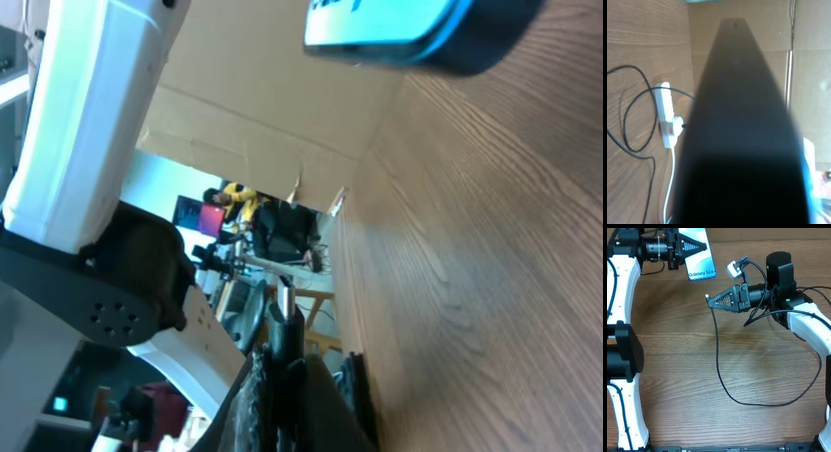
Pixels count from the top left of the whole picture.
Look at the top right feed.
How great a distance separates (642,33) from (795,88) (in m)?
0.67

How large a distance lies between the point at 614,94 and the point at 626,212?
0.26 meters

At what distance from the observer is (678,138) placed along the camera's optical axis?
758mm

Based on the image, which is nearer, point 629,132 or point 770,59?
point 629,132

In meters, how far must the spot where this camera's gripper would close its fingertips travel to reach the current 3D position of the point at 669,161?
0.62

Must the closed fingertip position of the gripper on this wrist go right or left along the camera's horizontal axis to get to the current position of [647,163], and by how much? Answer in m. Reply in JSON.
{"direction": "left", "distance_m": 0.188}

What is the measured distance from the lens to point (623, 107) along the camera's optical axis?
1.423 feet

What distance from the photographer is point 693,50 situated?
0.92 metres

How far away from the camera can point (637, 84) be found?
0.49 m

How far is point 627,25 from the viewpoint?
446mm

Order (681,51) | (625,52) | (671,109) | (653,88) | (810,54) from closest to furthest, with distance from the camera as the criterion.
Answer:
(625,52) < (653,88) < (671,109) < (681,51) < (810,54)

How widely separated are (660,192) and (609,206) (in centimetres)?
22.6

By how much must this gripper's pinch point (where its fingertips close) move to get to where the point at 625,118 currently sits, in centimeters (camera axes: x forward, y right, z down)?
(34.8, -20.3, -1.9)

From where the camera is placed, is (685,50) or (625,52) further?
(685,50)

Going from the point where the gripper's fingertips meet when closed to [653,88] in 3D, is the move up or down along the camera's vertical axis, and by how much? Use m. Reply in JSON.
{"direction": "up", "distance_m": 0.098}

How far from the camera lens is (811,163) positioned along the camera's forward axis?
1020 millimetres

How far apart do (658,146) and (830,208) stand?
3.381 feet

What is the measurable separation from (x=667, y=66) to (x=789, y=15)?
1.757 ft

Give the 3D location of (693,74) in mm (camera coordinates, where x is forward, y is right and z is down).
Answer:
(954, -119, -177)

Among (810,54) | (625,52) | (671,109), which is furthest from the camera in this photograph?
(810,54)

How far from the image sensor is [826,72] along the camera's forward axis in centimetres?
86.1

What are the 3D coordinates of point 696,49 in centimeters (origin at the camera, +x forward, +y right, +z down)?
(91.2, -10.3, -28.2)

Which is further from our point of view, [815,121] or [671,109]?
[815,121]

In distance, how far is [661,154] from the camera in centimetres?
61.9

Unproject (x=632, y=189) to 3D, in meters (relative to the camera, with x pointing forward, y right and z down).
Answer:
(0.464, -0.201, 0.180)

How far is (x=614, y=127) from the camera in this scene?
0.40 meters

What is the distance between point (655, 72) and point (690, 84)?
331mm
